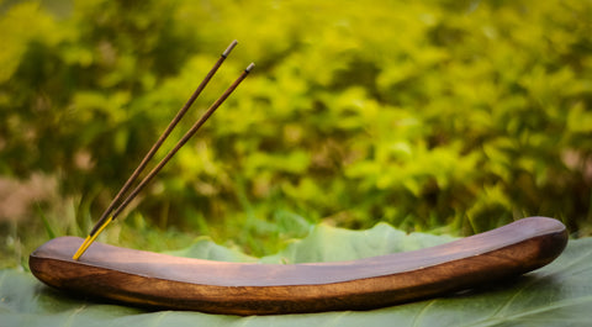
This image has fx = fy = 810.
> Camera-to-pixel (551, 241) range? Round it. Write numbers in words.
thirty-seven centimetres
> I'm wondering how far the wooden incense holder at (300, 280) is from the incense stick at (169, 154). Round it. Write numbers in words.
nine centimetres
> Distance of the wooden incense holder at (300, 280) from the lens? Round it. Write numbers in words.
thirty-nine centimetres
